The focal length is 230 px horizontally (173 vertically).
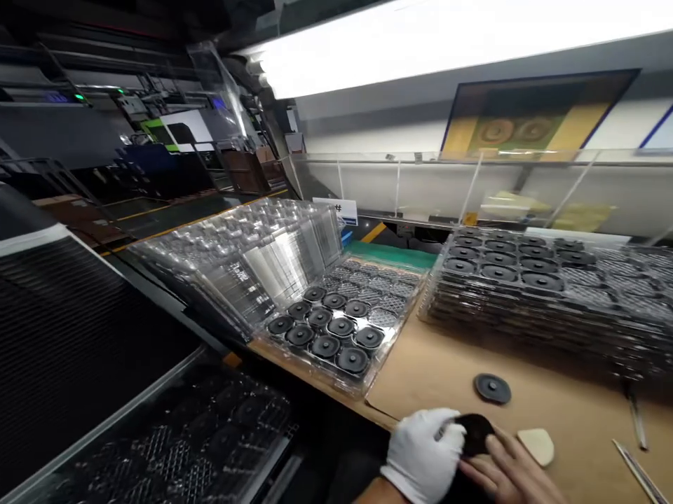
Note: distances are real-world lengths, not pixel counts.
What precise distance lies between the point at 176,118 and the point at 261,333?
26.261 ft

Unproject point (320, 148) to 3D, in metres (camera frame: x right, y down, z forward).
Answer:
(-0.055, -0.495, 0.811)

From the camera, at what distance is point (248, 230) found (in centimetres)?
63.6

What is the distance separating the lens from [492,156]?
22.11 inches

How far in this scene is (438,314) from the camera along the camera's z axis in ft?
1.92

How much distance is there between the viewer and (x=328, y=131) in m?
0.81

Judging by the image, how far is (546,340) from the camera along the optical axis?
46.2cm

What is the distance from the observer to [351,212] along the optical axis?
35.67 inches

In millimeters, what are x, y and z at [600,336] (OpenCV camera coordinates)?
(504, 214, 412)

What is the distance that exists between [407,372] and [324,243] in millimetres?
495

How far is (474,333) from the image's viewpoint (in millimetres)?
523

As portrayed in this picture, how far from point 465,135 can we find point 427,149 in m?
0.10

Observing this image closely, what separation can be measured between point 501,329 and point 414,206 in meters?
0.54

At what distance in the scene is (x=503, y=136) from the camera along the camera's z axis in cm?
54.4

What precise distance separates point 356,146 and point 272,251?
0.55 m

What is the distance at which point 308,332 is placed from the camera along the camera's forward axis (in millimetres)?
561

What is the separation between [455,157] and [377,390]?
2.570 ft

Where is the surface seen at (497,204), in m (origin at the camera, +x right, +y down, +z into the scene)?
(0.464, -0.183, 0.629)
